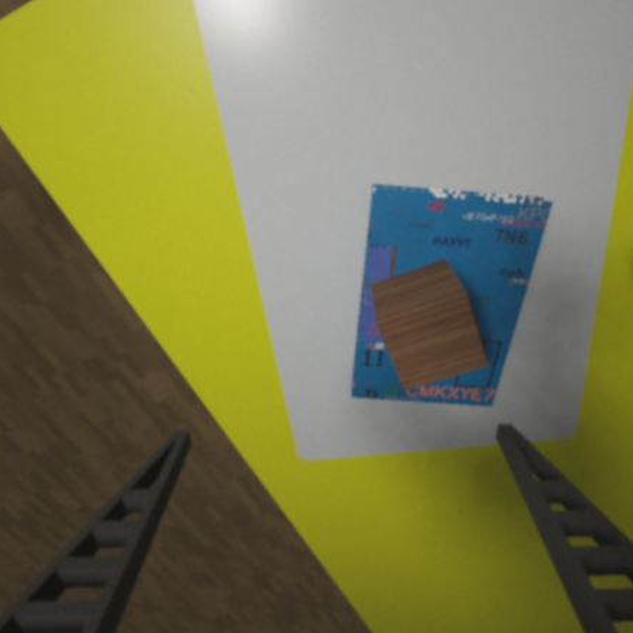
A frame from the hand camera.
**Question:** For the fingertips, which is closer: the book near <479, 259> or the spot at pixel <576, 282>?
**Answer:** the book near <479, 259>

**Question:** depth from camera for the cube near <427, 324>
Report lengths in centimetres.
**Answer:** approximately 24.1 centimeters

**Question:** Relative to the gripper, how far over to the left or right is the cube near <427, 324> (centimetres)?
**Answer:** right 5.3 centimeters

